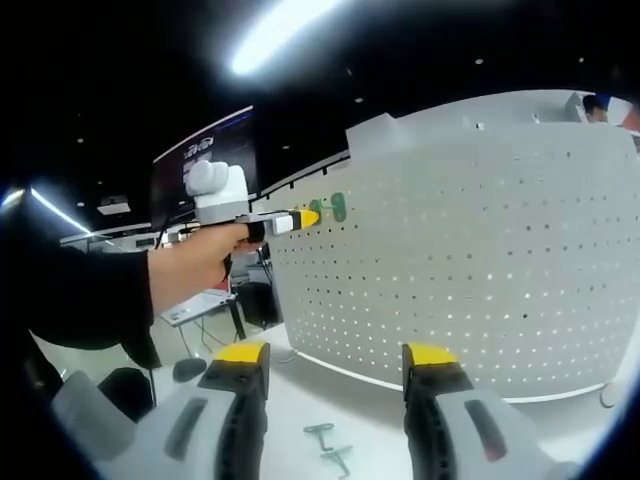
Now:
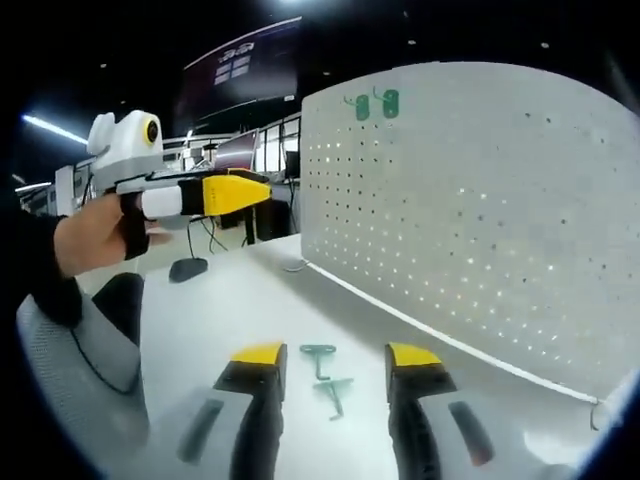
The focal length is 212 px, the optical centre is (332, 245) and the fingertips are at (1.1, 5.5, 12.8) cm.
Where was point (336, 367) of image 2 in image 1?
[338, 439]
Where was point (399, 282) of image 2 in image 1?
[390, 350]
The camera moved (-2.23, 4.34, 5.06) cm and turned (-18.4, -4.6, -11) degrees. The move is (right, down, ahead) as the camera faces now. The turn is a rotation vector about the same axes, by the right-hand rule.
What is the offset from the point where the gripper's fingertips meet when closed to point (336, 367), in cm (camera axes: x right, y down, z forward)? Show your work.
In image 1: (338, 439)
Lens distortion: too large to triangulate
Estimated depth ≈ 22.3 cm
Right of the camera ≈ 0.5 cm
Down from the camera ≈ 14.5 cm
Offset = (right, down, depth) - fingertips = (0.5, 14.5, 22.3) - (1.1, 5.5, 12.8) = (-0.6, 9.0, 9.5) cm
Between the fingers? no
